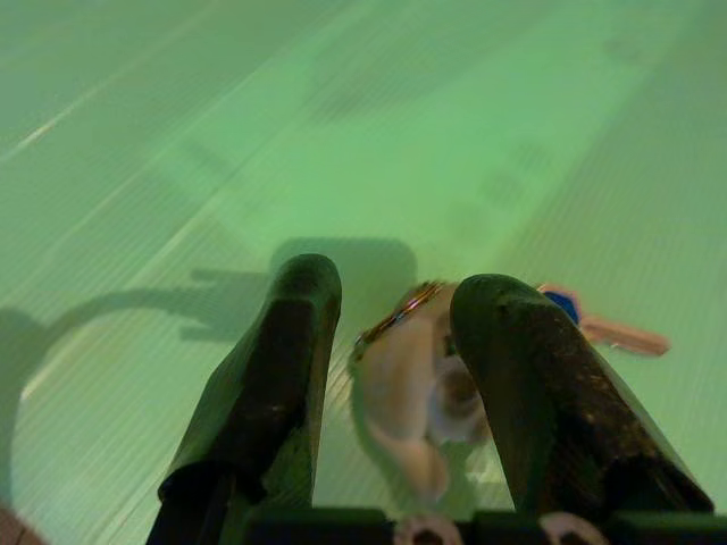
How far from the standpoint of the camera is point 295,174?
0.18 metres

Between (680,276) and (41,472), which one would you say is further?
(680,276)

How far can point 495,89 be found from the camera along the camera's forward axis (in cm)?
21.5

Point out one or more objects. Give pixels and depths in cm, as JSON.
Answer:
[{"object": "keys", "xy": [426, 376], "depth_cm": 10.6}]

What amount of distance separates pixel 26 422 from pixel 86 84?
0.14 m

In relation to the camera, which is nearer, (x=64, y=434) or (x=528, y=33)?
(x=64, y=434)

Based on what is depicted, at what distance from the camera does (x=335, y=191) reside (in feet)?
0.58

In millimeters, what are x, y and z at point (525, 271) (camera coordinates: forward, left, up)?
(165, -58, -2)

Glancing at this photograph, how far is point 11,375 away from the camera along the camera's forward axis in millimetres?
133

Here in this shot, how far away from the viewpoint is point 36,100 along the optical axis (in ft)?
0.62

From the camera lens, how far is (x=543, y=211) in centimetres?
18.0

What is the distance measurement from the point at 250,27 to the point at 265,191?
103 millimetres

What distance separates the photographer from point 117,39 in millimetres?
213

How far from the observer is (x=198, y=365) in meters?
0.14

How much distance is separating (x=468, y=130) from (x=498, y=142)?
0.54 inches

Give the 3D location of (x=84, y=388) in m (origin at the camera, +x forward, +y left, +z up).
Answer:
(0.132, 0.081, -0.035)

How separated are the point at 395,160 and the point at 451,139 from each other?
0.03 meters
